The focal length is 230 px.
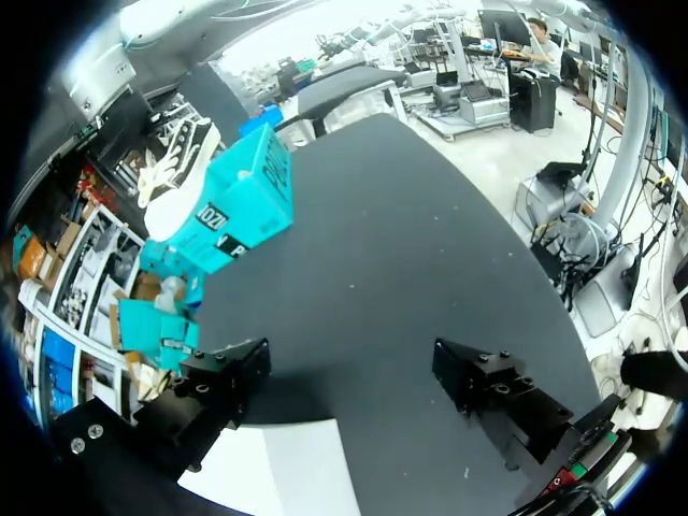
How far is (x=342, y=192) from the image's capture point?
485mm

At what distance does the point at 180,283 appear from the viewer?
1.63 meters

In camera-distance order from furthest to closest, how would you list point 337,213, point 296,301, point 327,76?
point 327,76
point 337,213
point 296,301

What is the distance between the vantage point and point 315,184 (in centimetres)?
54.7

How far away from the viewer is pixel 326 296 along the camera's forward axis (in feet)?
1.19

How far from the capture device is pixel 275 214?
1.496 feet

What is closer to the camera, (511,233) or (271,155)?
(511,233)

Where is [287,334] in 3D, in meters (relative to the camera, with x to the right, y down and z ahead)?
(-0.104, 0.115, 0.351)

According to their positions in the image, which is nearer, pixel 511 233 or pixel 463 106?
pixel 511 233

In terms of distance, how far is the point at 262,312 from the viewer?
39.6cm

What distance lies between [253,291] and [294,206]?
0.23 m

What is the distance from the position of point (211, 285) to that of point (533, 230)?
4.151 ft

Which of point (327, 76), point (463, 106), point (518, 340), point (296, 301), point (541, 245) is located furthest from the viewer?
point (327, 76)

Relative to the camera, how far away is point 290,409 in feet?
0.92

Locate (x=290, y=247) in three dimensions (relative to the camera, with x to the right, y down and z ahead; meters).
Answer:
(-0.124, -0.035, 0.456)

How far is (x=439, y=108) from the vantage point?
1783 millimetres

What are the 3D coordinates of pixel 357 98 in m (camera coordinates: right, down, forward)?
(0.037, -0.969, 1.065)

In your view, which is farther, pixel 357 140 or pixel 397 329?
pixel 357 140

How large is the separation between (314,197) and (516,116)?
2190mm

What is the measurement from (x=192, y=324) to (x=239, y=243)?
3.284 ft

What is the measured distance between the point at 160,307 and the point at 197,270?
491 mm

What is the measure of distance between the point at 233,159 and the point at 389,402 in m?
0.83

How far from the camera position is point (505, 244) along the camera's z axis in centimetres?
28.5
